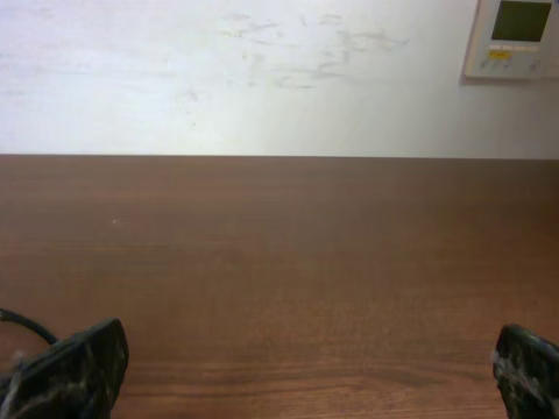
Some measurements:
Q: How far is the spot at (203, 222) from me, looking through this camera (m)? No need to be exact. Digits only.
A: 0.45
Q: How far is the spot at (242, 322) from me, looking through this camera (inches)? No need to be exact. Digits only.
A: 13
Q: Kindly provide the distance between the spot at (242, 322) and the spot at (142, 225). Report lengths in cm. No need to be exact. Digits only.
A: 20
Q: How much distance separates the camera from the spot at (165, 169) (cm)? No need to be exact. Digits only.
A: 58
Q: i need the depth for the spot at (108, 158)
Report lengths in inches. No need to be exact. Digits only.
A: 24
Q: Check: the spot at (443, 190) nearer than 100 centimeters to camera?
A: yes
